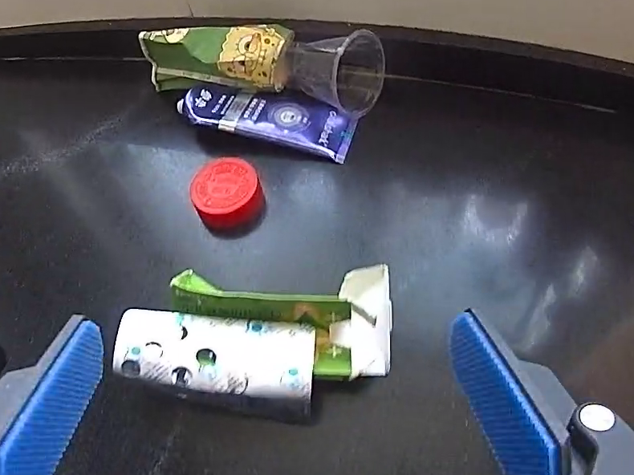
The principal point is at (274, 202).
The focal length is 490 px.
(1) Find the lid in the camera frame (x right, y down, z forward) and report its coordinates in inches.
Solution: (-1.4, -0.1, 13.5)
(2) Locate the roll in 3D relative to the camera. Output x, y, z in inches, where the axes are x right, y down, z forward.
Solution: (-1.3, 3.6, 9.7)
